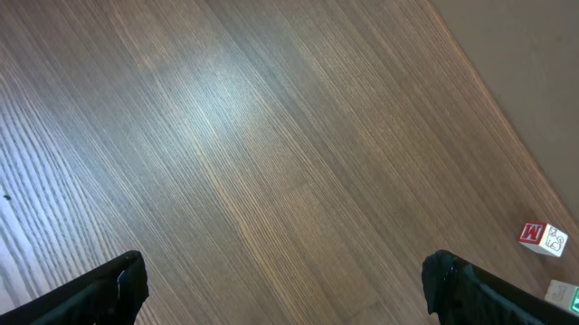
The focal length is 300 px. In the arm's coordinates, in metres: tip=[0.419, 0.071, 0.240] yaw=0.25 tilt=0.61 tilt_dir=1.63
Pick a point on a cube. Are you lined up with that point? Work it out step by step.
Cube: at (541, 237)
Spot straight below the gripper: (261, 223)
Error right in the image: about 0.332 m
Error up in the image: about -0.017 m
Image right, in the arm's axes = (cos(yaw), sin(yaw)) = (cos(0.25), sin(0.25)) = (0.969, 0.247)
Image up, in the arm's axes = (-sin(yaw), cos(yaw)) = (-0.247, 0.969)
Move = error right * image right + error up * image up = 0.332 * (0.969, 0.247) + (-0.017) * (-0.247, 0.969) = (0.326, 0.066) m
Goal = tip + move = (0.419, 0.071) + (0.326, 0.066) = (0.745, 0.137) m
Distance to move = sqrt(0.326^2 + 0.066^2) = 0.333 m
Lined up (within 0.02 m)? 0.333 >= 0.02, so no
